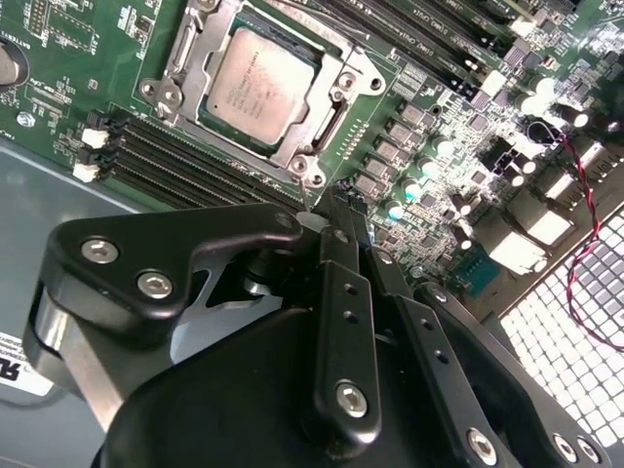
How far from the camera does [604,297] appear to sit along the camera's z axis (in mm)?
157

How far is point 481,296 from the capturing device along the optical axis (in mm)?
221

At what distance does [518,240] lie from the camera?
0.187 metres

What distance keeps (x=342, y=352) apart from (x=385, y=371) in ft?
0.052

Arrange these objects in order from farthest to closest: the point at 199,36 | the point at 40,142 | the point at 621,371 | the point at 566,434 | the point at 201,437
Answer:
the point at 40,142
the point at 199,36
the point at 621,371
the point at 566,434
the point at 201,437

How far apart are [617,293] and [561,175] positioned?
0.062m

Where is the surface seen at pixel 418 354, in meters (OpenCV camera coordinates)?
(0.023, 0.026, 0.081)

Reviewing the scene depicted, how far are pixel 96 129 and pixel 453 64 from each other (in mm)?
170

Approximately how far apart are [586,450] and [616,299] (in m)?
0.100

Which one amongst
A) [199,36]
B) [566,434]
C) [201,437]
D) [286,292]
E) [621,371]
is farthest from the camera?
[199,36]

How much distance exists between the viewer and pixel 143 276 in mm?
72

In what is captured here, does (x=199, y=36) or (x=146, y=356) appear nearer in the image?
(x=146, y=356)

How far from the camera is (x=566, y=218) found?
18.4 cm

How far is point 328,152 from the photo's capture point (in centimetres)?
19.9

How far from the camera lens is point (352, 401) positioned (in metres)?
0.064

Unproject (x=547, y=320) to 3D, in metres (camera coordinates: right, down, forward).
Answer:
(0.110, 0.041, 0.177)

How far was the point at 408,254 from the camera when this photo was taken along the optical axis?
229mm

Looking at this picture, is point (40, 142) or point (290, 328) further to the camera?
point (40, 142)

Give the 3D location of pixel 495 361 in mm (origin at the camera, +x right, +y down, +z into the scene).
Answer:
(47, 33, 96)

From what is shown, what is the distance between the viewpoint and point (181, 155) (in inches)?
7.93

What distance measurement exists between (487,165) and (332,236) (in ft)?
0.379

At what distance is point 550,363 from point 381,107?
0.138 m

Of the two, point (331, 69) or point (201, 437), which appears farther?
point (331, 69)
